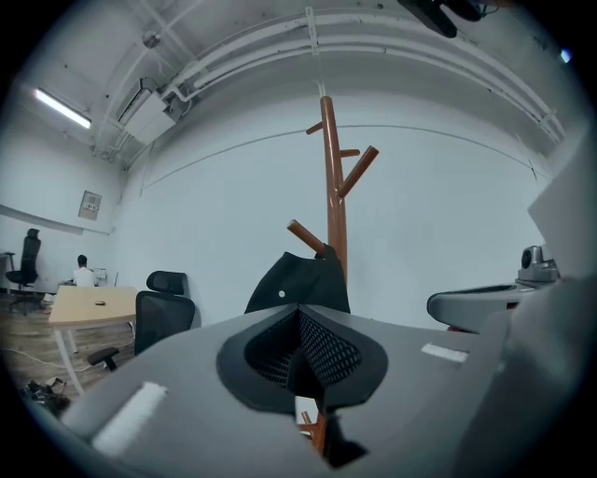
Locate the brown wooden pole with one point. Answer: 331,186
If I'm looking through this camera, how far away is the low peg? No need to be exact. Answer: Looks like 19 centimeters.
